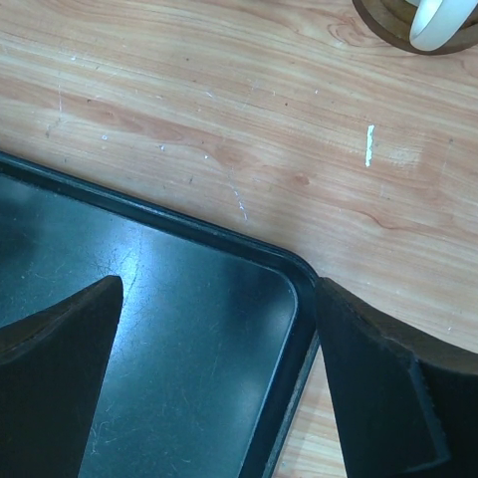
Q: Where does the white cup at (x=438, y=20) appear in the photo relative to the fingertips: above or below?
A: above
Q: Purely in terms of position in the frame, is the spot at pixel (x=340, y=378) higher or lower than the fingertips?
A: lower
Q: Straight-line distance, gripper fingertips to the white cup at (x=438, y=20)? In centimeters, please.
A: approx. 16.0 cm
